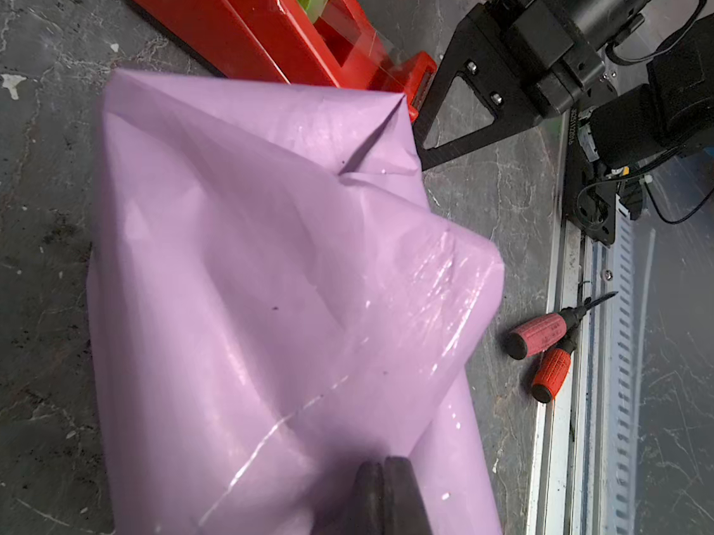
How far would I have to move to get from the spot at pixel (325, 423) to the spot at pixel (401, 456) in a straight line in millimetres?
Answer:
approximately 19 millimeters
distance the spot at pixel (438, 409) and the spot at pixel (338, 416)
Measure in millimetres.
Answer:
approximately 28 millimeters
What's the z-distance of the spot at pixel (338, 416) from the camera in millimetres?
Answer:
approximately 91 millimeters
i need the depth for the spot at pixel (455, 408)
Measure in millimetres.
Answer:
approximately 108 millimeters
